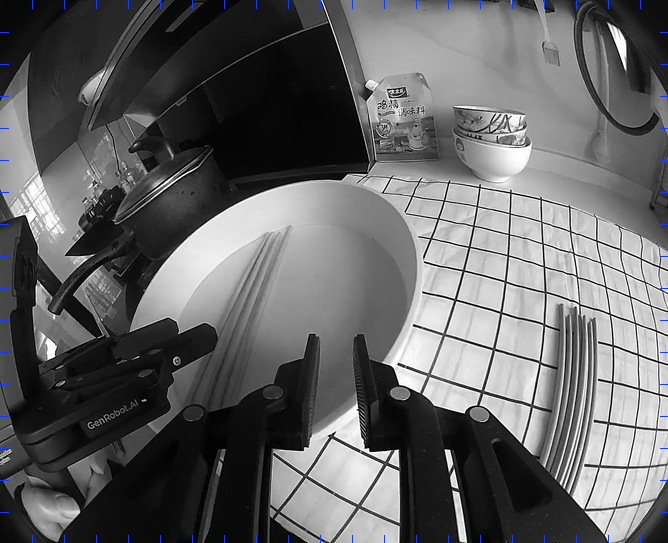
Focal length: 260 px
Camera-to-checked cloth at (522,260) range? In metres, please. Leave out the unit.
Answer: 0.23
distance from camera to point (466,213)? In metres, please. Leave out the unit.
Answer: 0.30
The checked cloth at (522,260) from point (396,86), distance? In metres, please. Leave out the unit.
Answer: 0.38
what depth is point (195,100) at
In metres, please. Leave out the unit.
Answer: 0.44
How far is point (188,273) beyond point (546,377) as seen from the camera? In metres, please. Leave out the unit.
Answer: 0.14
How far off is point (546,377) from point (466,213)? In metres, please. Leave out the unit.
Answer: 0.22
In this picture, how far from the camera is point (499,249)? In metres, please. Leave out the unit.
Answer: 0.25
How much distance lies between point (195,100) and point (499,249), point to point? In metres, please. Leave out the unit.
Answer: 0.70
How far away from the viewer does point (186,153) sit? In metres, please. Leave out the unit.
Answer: 0.30
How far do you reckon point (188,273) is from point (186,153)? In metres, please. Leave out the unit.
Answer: 0.18
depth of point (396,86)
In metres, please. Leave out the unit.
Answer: 0.36
